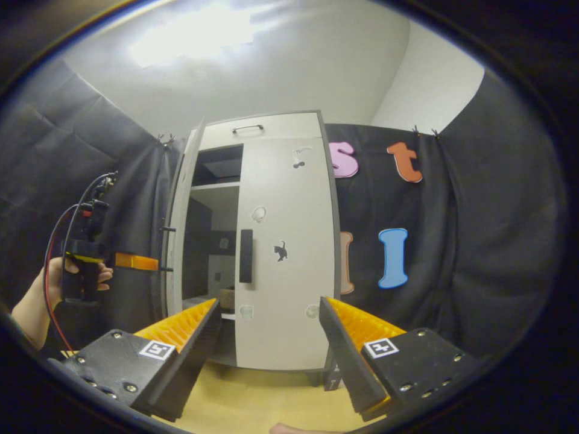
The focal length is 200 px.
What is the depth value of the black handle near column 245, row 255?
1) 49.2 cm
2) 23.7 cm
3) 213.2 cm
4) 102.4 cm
1

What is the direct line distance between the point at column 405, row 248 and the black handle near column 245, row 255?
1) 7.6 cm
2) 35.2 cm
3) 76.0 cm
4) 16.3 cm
3

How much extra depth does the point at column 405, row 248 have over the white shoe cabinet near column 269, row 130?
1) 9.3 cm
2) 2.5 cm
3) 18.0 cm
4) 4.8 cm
3

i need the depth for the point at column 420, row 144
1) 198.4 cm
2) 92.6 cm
2

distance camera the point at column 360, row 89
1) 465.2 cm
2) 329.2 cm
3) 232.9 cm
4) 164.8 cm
4

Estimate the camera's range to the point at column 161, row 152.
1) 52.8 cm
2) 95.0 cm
2

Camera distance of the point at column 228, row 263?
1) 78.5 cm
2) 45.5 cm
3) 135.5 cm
1

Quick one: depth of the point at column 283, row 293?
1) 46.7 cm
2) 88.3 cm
1

